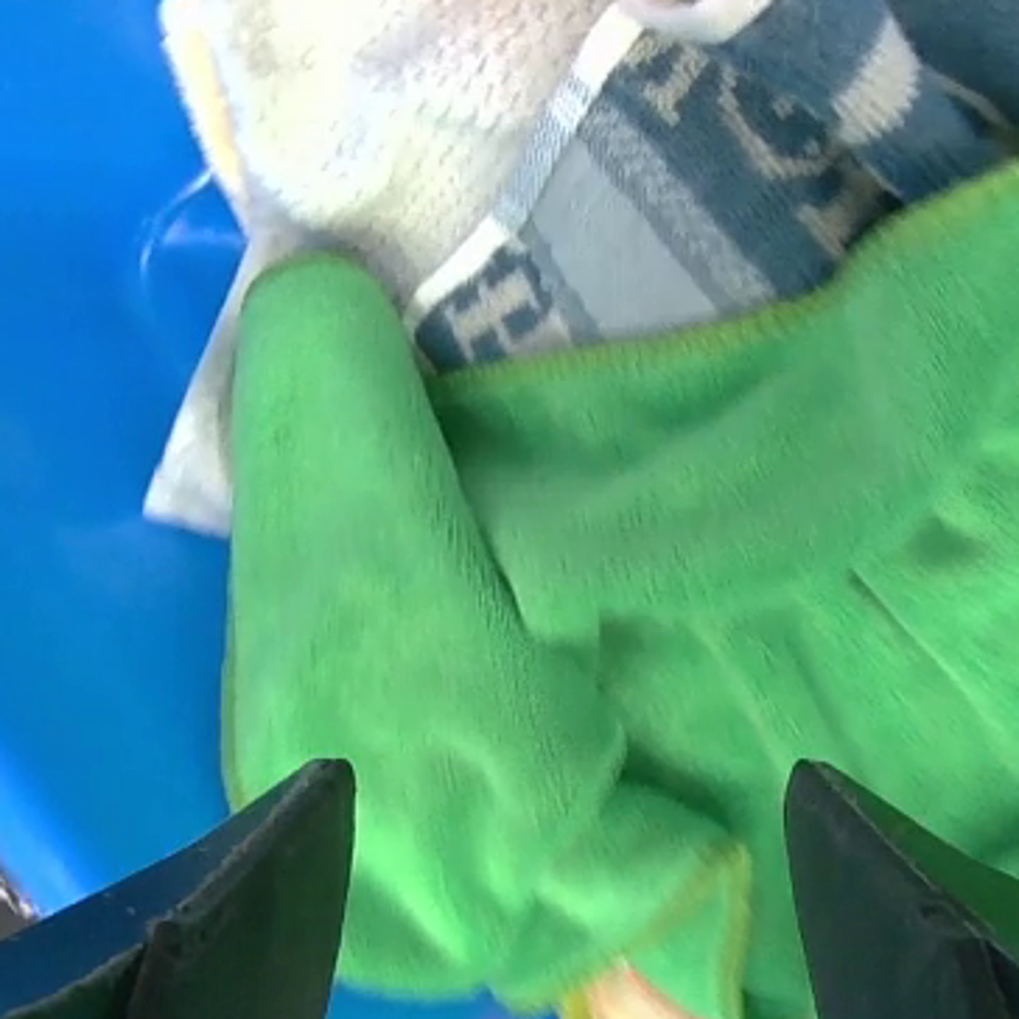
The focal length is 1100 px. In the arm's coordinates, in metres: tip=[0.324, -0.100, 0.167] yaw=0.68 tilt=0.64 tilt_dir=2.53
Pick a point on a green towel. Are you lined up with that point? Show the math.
Green towel: pixel (726, 614)
Spot straight below the gripper: (647, 650)
Error right in the picture ≈ 0.016 m
Error up in the picture ≈ 0.012 m
Picture right, in the arm's axes = (cos(yaw), sin(yaw)) = (cos(0.68), sin(0.68)) = (0.778, 0.629)
Picture up, in the arm's axes = (-sin(yaw), cos(yaw)) = (-0.629, 0.778)
Move = error right × picture right + error up × picture up = 0.016 × (0.778, 0.629) + 0.012 × (-0.629, 0.778) = (0.005, 0.019) m
Target = tip + move = (0.324, -0.100) + (0.005, 0.019) = (0.329, -0.081) m
Distance to move = √(0.005² + 0.019²) = 0.01965 m
Lined up (within 0.02 m)? 0.01965 < 0.02, so yes
